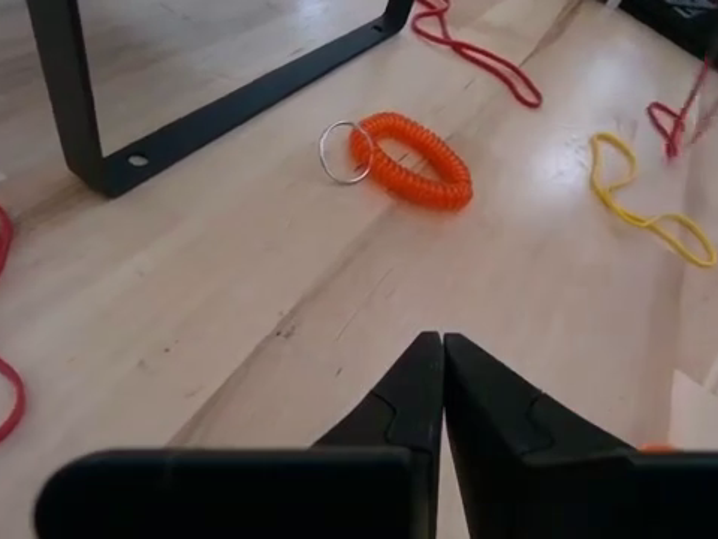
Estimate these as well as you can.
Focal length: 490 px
(1) Which is farther from the spot the photo was taken from, point (352, 96) or point (97, 315)? Tell me briefly.
Solution: Probably point (352, 96).
(2) Point (480, 175) to point (168, 162), how far, in centimetres? Tell me briefly.
Solution: My estimate is 14 cm.
(3) I need to know: is point (480, 175) nearer the camera than point (566, 36) is?
Solution: Yes.
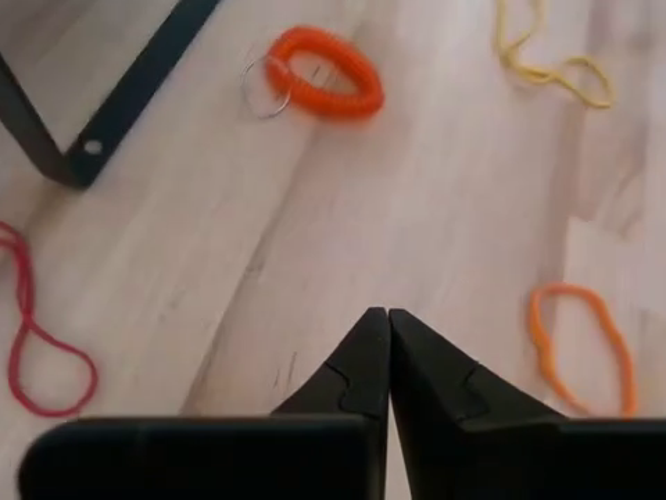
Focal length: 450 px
(4) Which is farther from the spot the photo was taken from, point (29, 242) or point (455, 147)? Tell me briefly.
Solution: Probably point (455, 147).
(5) Point (584, 340) to point (29, 242), how far, in centimetres? Tell me briefly.
Solution: My estimate is 24 cm.
(6) I need to know: is point (106, 378) nearer the camera than point (604, 227) is?
Solution: Yes.
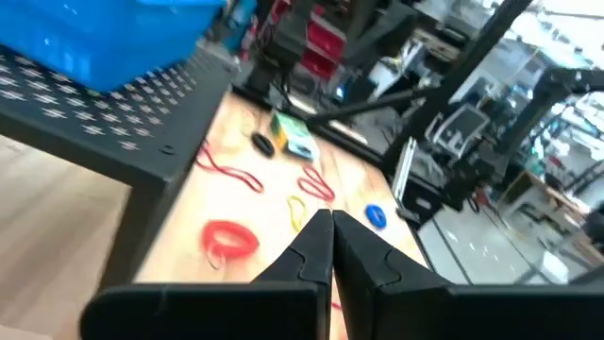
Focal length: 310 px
(7) Which is farther from the spot the photo was taken from, point (486, 43) or point (62, 113)? Tell me briefly.
Solution: Probably point (486, 43).
(8) Point (451, 231) to point (555, 150), how far, in centimetres? Tell me briefly.
Solution: My estimate is 158 cm.
(9) I need to know: is point (348, 91) nearer the camera than point (8, 181) is?
Solution: No.
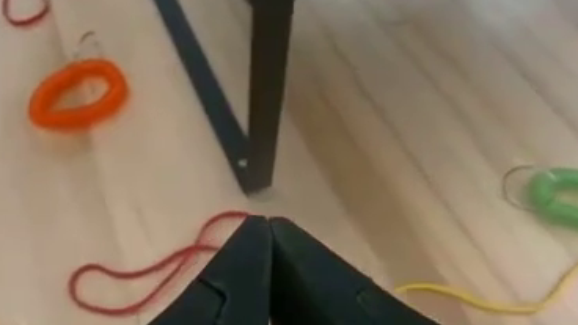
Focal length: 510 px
(10) Which is farther from the spot the photo was taken from, point (270, 127) or point (369, 60)? Tell me briefly.
Solution: Probably point (369, 60).
(11) Point (369, 60) to point (230, 247), how far, in centimetres? Tell me briefly.
Solution: My estimate is 26 cm.
(12) I need to know: is point (230, 247) nearer the camera than point (154, 248) is?
Solution: Yes.
